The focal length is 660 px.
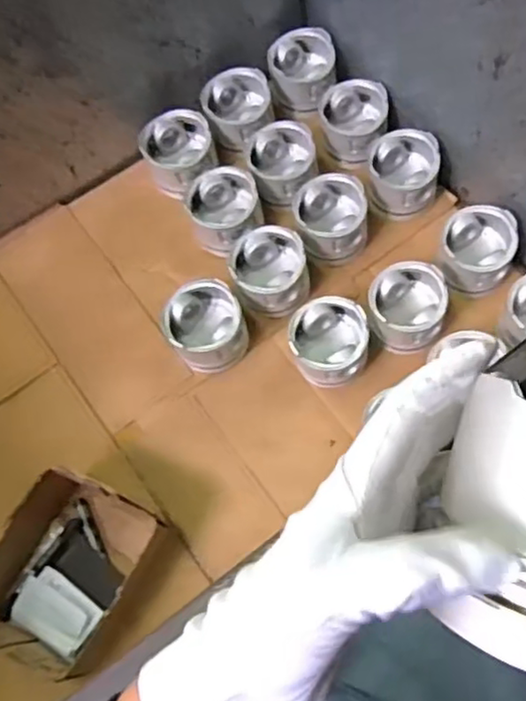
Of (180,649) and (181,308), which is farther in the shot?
(181,308)

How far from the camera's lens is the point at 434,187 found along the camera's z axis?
931 mm

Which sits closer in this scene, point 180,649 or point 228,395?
point 180,649

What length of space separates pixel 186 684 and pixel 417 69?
32.93 inches

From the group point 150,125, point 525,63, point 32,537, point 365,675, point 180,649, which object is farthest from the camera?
point 150,125

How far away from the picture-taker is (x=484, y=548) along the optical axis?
20.1 centimetres

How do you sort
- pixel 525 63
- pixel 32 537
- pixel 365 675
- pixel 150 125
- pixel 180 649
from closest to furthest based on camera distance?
pixel 180 649
pixel 365 675
pixel 525 63
pixel 32 537
pixel 150 125

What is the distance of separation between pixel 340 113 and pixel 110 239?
15.64 inches

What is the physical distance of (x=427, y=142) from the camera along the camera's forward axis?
916mm

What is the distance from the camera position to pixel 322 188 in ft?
3.106

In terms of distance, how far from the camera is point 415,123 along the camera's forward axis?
0.936m

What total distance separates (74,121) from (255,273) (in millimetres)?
329

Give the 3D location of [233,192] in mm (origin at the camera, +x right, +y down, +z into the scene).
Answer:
(-39, -234, 989)

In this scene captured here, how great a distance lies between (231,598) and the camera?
0.239 metres

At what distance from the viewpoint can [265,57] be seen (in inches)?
40.54

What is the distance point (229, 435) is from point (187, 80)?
1.780 feet

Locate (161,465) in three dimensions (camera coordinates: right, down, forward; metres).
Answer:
(-0.131, 0.154, 0.897)

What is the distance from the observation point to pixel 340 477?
0.242 m

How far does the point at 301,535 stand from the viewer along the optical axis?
0.235 meters

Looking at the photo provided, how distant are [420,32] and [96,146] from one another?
49.8cm

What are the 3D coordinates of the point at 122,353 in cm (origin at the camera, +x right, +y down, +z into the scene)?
(-19.4, 0.5, 96.3)

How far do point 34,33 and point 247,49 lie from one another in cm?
33.8

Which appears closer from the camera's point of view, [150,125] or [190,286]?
[190,286]
